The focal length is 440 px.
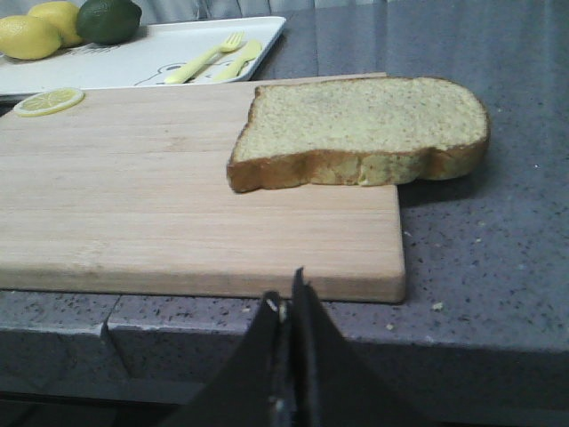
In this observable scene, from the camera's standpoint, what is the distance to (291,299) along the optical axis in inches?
4.15

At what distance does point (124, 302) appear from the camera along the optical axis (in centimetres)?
20.1

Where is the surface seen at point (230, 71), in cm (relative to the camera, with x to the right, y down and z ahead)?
(-5.2, -13.3, 44.5)

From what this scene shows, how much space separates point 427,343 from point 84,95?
0.36 m

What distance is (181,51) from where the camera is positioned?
1.803ft

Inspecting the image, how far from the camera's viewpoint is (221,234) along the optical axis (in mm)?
209

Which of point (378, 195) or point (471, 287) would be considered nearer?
point (471, 287)

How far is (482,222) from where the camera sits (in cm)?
22.1

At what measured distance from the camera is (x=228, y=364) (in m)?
0.08

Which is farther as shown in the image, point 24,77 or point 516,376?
point 24,77

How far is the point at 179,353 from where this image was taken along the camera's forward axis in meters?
0.19

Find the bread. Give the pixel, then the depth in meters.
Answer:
(356, 124), 0.251 meters

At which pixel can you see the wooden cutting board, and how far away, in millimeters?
(161, 205), 237 millimeters

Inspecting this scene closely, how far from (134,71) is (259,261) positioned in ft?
1.26

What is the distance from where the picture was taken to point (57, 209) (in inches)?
9.63

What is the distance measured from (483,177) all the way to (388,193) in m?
0.07

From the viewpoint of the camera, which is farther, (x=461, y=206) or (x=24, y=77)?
(x=24, y=77)

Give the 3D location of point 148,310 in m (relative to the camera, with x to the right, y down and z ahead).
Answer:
(-0.059, 0.048, 0.195)

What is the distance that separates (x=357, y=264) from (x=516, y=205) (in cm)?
10.5
